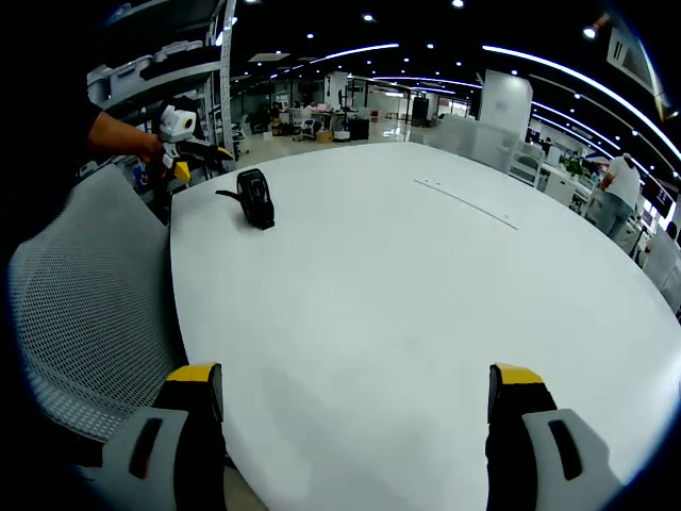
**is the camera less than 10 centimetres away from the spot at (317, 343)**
No

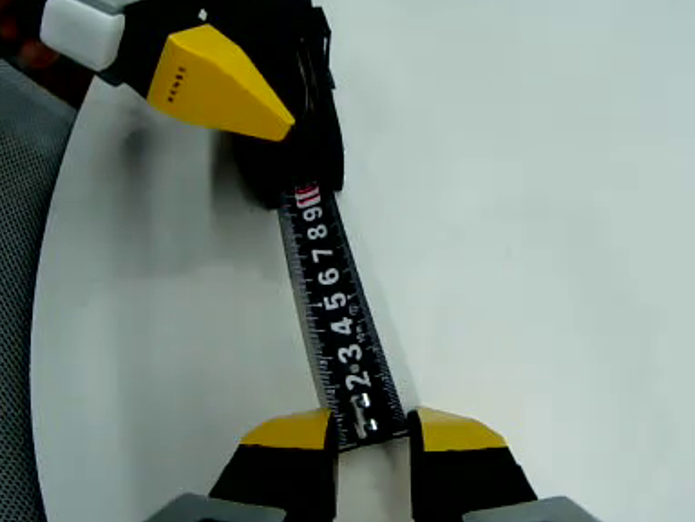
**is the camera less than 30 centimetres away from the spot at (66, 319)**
Yes

